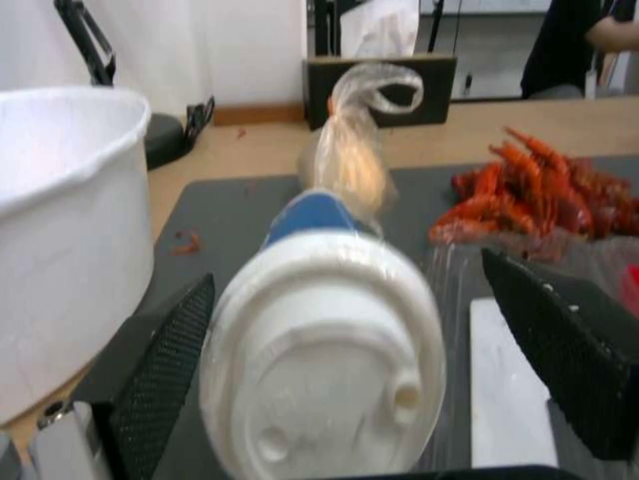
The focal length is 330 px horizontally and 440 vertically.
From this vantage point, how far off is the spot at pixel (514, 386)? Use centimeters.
16.9
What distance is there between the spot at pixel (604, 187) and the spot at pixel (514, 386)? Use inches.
8.4
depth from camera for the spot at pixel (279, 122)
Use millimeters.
551
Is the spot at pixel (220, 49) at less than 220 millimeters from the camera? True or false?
False
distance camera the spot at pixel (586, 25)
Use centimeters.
150.2
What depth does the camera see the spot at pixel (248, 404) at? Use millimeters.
95
